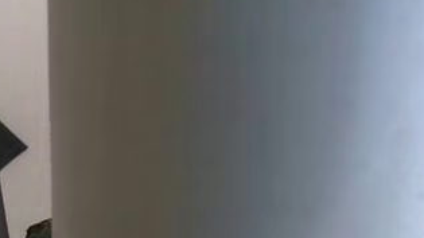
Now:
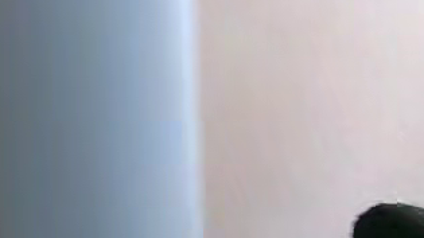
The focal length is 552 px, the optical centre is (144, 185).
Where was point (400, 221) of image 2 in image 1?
on the gripper
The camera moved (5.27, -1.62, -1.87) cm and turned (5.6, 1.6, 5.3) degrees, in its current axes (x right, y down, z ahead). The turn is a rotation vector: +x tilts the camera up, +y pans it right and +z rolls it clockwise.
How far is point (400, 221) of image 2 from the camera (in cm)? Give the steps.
In image 1: it moves with the camera, so can't triangulate
Estimated depth ≈ 9.0 cm
